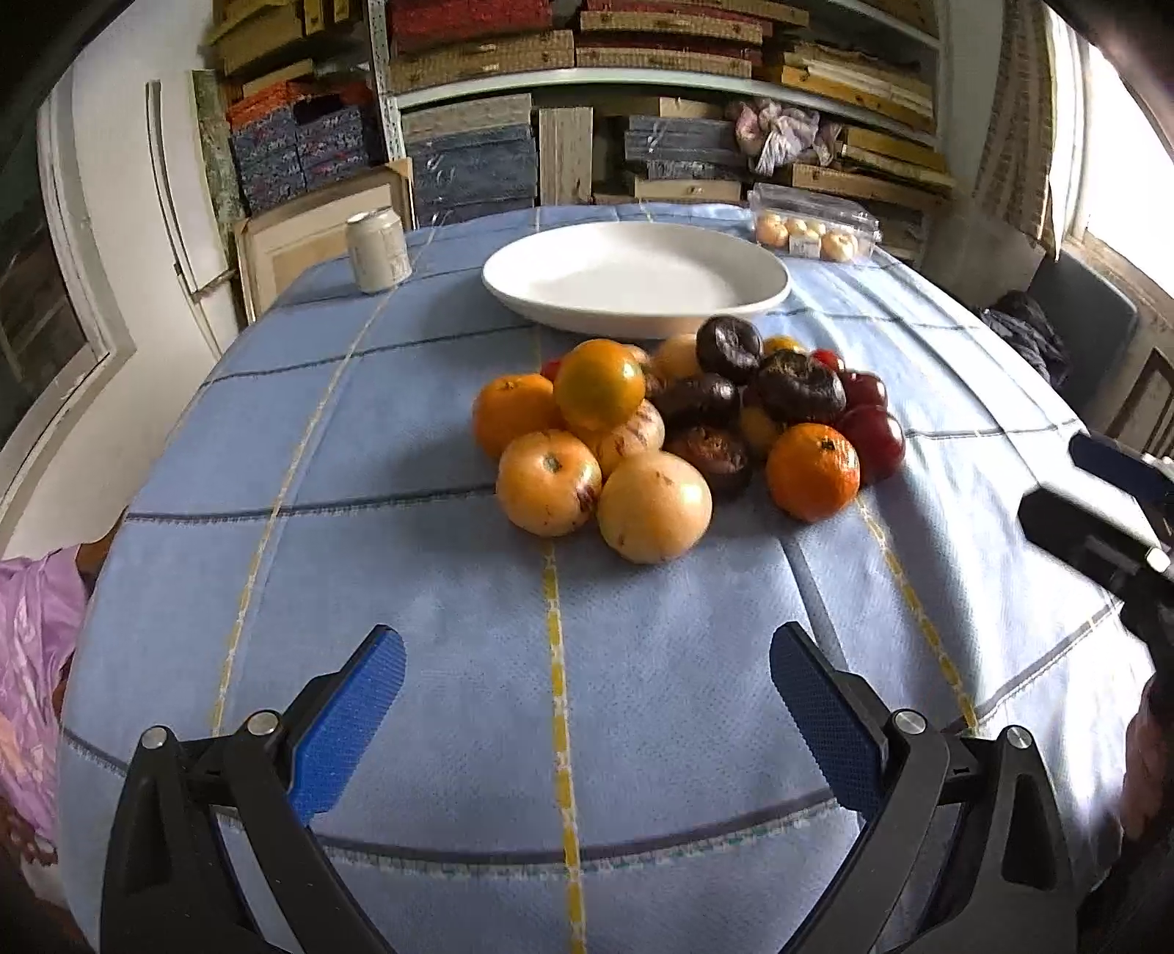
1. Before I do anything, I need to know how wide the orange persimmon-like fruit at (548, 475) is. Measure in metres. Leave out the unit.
0.042
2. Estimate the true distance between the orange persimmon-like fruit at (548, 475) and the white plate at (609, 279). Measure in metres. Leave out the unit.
0.277
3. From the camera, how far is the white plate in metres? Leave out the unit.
0.376
